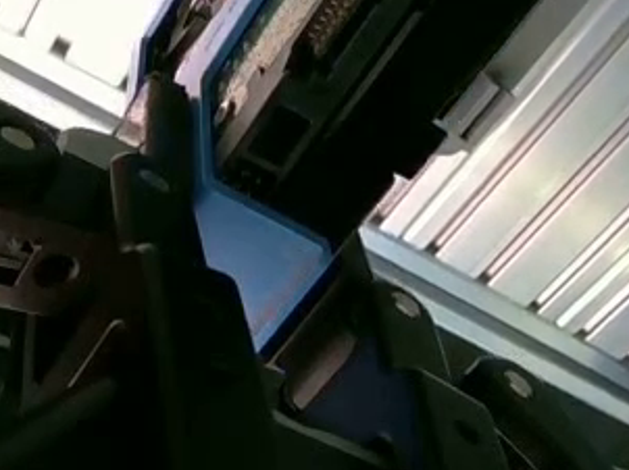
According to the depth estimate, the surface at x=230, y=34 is 15.5 centimeters from the camera.
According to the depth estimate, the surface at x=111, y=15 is 39.8 centimeters from the camera.
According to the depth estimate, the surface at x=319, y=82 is 12.9 centimeters from the camera.
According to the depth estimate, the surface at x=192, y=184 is 12.7 centimeters from the camera.
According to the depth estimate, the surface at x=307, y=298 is 14.0 centimeters from the camera.
